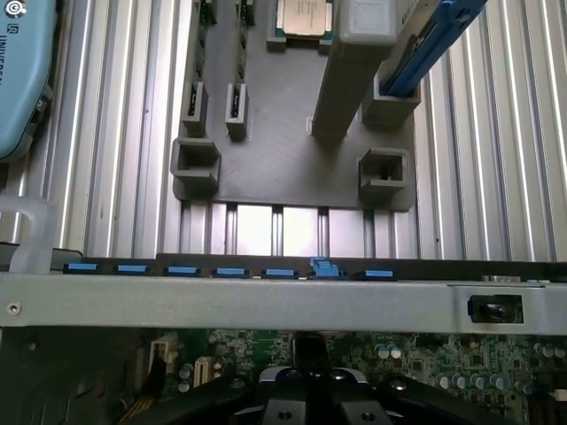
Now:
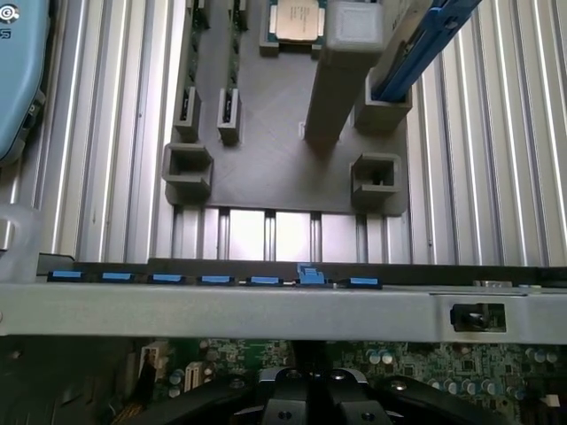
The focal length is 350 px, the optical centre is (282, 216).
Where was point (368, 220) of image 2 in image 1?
[375, 216]
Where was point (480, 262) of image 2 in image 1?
[488, 258]
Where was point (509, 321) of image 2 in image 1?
[527, 313]
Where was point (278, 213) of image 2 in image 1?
[286, 209]
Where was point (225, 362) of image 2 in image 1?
[234, 357]
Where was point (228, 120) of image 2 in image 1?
[235, 115]
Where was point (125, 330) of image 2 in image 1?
[143, 321]
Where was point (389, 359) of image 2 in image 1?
[397, 354]
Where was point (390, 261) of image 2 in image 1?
[397, 256]
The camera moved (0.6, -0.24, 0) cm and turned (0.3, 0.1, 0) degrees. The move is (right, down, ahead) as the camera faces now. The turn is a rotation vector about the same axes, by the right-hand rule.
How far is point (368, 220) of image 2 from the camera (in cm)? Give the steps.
Match in image 1: (375, 216)
Lens distortion: small
Without the rotation = (375, 216) rotated by (-0.3, -0.1, 0) degrees = (374, 218)
Parallax in x = 374 - 368 = 6 px, too small to triangulate
Estimated depth ~ 30.2 cm
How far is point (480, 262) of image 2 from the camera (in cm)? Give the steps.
Match in image 1: (488, 258)
Lens distortion: small
Without the rotation = (488, 258) rotated by (-0.3, -0.1, 0) degrees = (487, 260)
Parallax in x = 487 - 480 = 7 px, too small to triangulate
Estimated depth ~ 29.6 cm
